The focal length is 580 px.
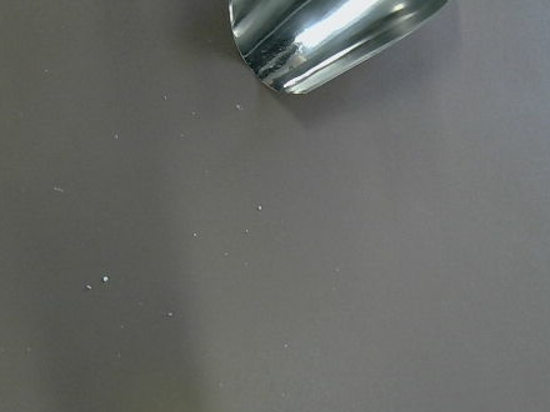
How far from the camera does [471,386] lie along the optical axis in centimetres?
35.6

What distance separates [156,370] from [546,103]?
29.5 centimetres

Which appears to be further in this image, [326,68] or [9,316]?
[9,316]

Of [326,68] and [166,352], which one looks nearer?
[326,68]

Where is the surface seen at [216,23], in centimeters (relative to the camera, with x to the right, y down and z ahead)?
(-3.5, -11.2, 35.9)

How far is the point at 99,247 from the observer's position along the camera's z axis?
36.2 centimetres

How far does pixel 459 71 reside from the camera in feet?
1.165

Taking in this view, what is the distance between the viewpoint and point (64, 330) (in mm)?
363

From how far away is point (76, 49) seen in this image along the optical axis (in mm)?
361

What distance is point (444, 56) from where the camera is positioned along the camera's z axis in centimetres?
35.5

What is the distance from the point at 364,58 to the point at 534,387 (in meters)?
0.233

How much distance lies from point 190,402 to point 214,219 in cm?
11.5

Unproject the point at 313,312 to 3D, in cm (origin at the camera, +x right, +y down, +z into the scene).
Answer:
(2.4, 6.7, 35.9)

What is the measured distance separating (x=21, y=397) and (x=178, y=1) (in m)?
0.259

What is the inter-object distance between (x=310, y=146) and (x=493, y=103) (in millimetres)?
118

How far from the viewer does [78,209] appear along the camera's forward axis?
362 millimetres

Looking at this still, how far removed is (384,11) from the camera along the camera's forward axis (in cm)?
33.0

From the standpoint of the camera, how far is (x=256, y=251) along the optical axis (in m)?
0.359

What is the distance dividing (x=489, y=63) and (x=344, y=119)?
0.321 ft

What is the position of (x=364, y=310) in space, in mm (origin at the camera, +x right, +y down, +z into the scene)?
(56, 66, 358)
